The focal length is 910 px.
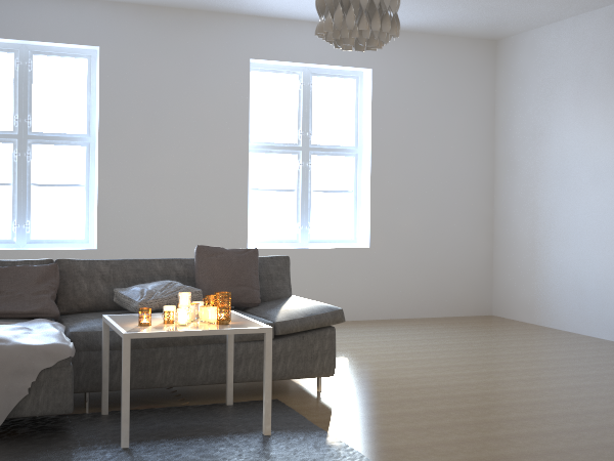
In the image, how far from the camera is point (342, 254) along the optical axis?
8.58m

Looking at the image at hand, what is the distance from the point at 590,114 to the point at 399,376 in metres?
3.24

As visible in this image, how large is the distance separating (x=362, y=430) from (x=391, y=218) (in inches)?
179

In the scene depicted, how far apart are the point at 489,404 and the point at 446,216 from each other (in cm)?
416

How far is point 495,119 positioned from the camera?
908 centimetres

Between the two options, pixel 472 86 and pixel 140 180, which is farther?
pixel 472 86

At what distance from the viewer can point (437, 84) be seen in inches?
349

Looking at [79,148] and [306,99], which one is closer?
[79,148]

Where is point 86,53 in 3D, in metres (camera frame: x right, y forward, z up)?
(-1.89, 7.96, 1.52)

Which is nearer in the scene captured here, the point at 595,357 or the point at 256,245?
the point at 595,357

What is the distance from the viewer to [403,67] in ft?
28.7

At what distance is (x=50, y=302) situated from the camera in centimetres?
523

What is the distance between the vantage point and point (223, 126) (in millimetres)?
8164

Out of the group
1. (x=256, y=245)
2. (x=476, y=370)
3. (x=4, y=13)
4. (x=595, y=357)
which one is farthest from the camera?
(x=256, y=245)

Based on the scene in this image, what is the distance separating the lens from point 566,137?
7940 millimetres

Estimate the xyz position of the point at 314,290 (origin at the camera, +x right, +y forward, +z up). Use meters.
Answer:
(0.08, 8.49, -0.56)

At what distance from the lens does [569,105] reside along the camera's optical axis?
311 inches

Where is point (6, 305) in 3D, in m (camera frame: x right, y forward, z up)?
(-1.66, 5.19, -0.42)

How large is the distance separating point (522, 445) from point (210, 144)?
188 inches

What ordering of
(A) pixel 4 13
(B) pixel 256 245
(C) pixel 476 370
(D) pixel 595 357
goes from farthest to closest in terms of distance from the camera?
1. (B) pixel 256 245
2. (A) pixel 4 13
3. (D) pixel 595 357
4. (C) pixel 476 370

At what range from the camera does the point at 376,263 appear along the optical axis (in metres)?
8.70

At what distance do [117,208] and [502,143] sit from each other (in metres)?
3.79

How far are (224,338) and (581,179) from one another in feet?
13.3
